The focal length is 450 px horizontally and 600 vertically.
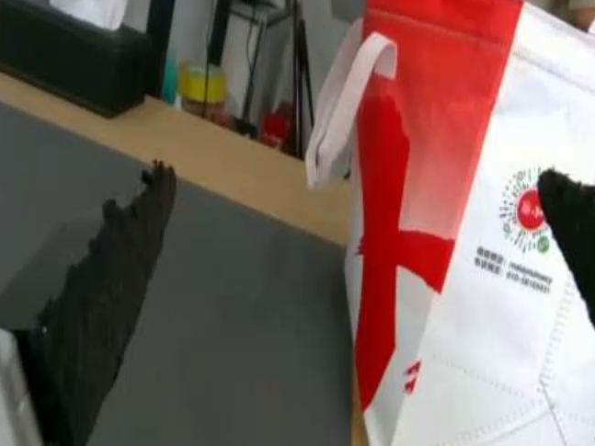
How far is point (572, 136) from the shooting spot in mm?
288

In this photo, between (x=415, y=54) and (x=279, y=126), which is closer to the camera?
(x=415, y=54)

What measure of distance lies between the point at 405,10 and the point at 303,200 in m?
0.435

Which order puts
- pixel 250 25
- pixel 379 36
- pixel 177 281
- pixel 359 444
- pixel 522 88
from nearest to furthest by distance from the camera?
pixel 522 88, pixel 379 36, pixel 359 444, pixel 177 281, pixel 250 25

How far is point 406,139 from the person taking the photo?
1.087 feet

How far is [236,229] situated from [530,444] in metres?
0.392

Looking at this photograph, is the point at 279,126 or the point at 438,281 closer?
the point at 438,281

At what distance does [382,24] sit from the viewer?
354mm

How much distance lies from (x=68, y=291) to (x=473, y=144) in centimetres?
26.9

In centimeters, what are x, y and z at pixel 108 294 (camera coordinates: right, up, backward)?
(-3.9, -1.1, -9.5)

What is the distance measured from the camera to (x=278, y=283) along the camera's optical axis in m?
0.552

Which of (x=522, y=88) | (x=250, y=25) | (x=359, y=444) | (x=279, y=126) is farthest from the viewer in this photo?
(x=279, y=126)

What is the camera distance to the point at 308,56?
3221 millimetres

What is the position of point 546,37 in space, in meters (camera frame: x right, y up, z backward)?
(0.160, 0.089, -0.274)

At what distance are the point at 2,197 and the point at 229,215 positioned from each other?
260 millimetres

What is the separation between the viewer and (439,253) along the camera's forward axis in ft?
1.033

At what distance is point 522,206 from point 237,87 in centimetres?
215.5

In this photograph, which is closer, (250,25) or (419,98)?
(419,98)

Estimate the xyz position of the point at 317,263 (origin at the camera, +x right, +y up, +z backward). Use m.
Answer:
(0.026, -0.041, -0.615)

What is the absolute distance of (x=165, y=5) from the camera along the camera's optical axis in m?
0.990

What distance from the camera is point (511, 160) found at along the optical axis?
0.292m

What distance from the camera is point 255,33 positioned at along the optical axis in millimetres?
2229

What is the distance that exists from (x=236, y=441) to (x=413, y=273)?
0.574 ft
